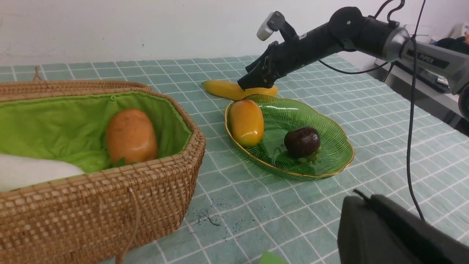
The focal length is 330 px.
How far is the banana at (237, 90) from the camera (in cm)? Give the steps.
Real span ~ 16.5 cm
Opposite edges: (204, 87), (276, 95)
Span in pixels = sqrt((276 - 204)**2 + (95 - 87)**2) = 72 px
Depth = focal length * real span / span in pixels = 330 * 16.5 / 72 = 75.6 cm
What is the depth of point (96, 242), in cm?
34.4
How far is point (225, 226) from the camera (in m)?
0.469
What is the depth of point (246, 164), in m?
0.586
